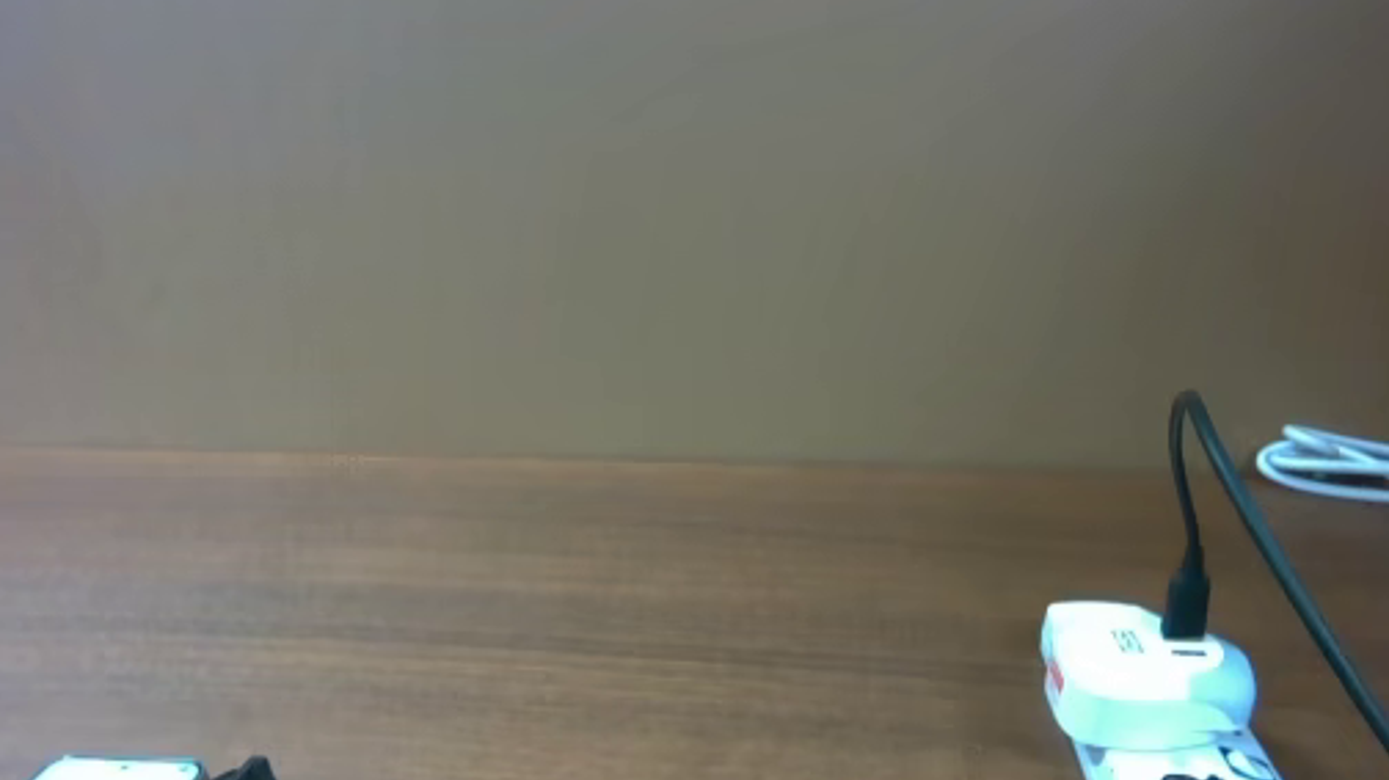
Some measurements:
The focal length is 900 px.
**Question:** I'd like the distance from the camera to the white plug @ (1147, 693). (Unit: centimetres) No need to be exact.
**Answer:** 33 centimetres

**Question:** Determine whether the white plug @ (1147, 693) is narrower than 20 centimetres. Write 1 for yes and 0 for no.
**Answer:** 1

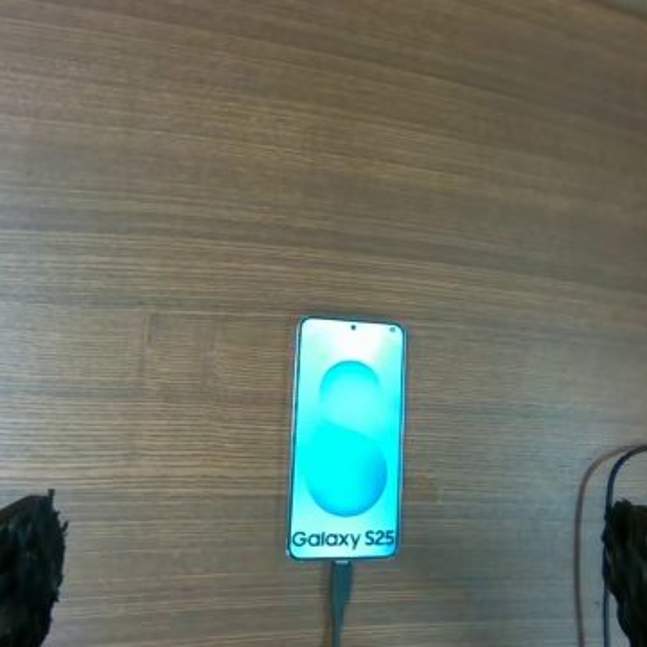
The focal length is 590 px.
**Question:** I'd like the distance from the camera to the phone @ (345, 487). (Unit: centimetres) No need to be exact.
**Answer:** 36 centimetres

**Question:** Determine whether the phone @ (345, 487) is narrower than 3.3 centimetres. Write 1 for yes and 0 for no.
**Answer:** 0

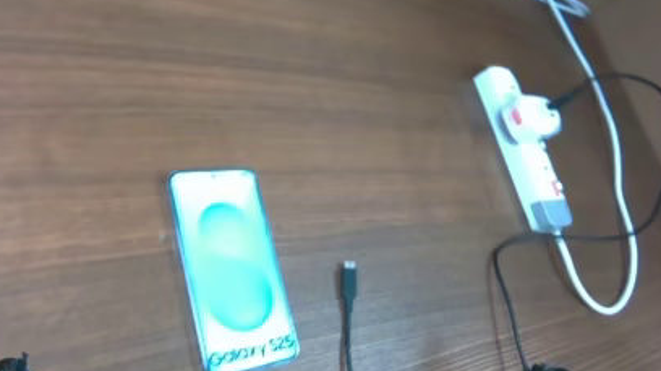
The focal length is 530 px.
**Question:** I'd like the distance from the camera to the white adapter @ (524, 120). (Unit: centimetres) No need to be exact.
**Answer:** 58 centimetres

